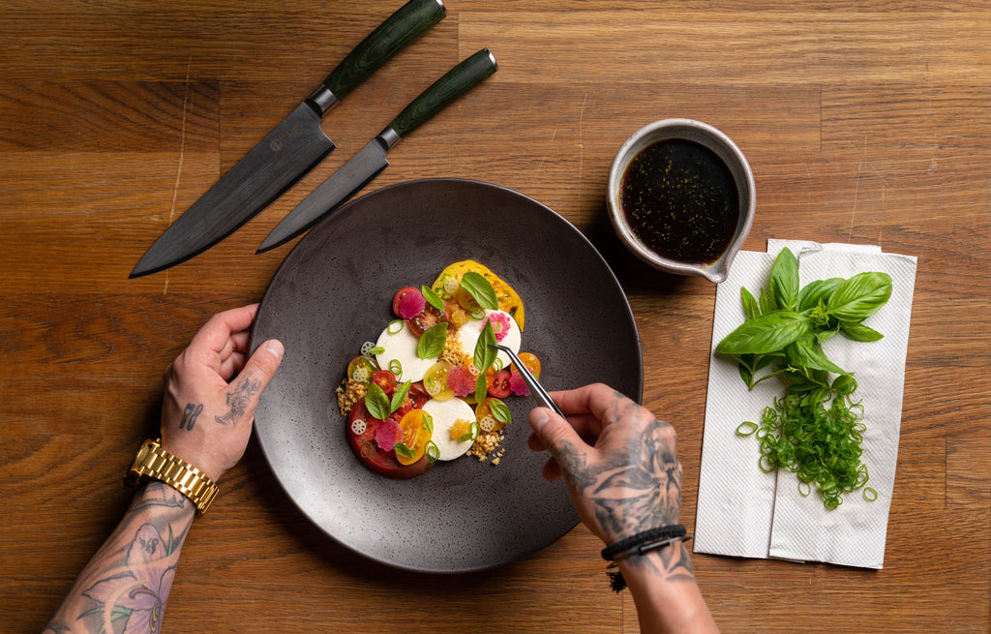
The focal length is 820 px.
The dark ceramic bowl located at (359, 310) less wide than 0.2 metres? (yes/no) No
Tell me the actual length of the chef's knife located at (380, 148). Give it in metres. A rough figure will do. 0.24
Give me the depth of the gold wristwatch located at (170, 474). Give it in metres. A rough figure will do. 0.59
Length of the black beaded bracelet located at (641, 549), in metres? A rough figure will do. 0.06
